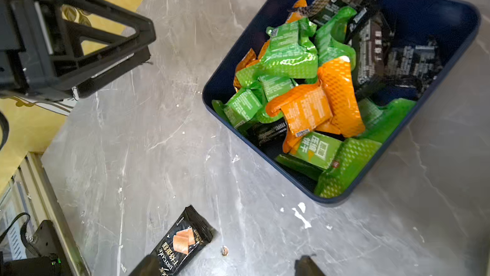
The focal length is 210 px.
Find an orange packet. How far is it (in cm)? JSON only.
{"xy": [335, 70], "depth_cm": 19.7}
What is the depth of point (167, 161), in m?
0.326
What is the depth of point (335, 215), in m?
0.214
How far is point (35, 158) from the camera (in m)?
0.511
